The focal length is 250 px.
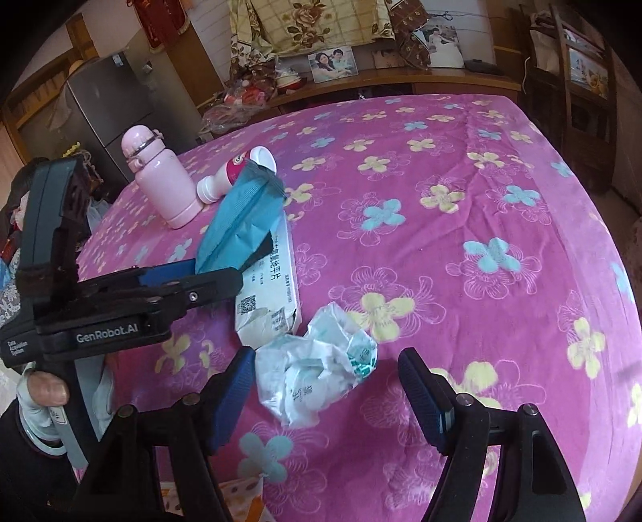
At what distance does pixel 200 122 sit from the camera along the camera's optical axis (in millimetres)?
1496

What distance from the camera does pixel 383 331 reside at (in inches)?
5.44

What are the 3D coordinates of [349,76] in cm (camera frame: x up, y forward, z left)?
(109.5, 96.4, -12.8)

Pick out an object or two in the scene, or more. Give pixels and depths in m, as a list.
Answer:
- box [272, 281]: 0.160 m
- crumpled white wrapper [317, 369]: 0.117 m

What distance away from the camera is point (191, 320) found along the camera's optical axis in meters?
0.192

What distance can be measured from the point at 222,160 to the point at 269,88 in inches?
38.99

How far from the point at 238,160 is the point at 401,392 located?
11.32 inches

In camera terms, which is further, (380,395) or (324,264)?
(324,264)

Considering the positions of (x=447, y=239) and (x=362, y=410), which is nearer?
(x=362, y=410)

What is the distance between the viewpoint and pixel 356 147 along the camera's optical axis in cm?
28.6

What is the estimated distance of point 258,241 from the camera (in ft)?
0.523

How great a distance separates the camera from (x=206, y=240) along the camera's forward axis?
165 millimetres

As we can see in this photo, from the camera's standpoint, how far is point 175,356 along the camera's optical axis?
0.569ft

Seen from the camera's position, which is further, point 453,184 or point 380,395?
point 453,184

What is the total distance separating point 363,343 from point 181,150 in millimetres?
2350

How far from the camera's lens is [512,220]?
0.152 meters

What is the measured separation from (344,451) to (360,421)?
0.059 feet

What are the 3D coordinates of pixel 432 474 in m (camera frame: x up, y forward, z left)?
(-0.093, 0.084, -0.052)
